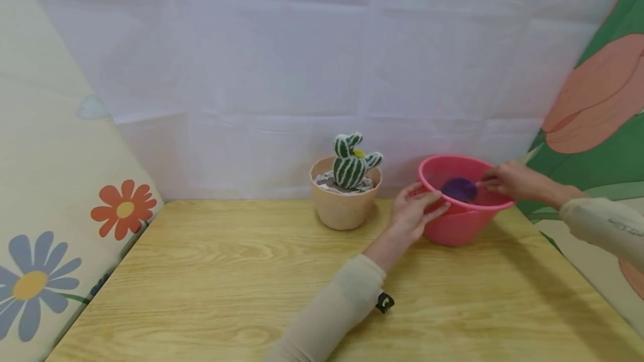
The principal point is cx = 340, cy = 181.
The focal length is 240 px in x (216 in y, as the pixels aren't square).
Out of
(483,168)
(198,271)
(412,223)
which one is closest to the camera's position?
(412,223)

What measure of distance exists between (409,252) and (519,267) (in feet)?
0.818

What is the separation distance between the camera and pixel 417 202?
0.472m

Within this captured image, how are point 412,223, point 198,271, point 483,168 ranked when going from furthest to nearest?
point 483,168 → point 198,271 → point 412,223

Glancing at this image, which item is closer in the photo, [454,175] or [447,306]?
[447,306]

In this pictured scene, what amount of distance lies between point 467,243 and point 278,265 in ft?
1.504

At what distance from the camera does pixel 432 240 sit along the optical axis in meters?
0.601

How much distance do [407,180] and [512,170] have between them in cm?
26.4

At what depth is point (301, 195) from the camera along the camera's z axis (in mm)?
721

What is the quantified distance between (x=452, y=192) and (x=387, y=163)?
20.1 centimetres

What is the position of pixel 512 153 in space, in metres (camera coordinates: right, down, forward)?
(0.475, -0.086, 0.678)

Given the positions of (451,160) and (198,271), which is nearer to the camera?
(198,271)

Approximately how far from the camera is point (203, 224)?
611mm

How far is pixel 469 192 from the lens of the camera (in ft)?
2.102

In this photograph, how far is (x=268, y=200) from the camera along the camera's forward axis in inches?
27.87

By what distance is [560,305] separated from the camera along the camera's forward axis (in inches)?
19.63

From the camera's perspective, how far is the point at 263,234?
598mm

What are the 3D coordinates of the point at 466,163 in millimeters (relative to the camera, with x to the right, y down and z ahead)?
(309, -48, 602)

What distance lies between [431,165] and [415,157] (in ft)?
0.160

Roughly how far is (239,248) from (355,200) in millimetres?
292

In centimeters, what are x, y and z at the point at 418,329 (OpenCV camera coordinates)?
(14.1, 29.7, 44.7)

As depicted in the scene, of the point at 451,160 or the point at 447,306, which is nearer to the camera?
the point at 447,306

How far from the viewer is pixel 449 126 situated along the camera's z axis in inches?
24.10
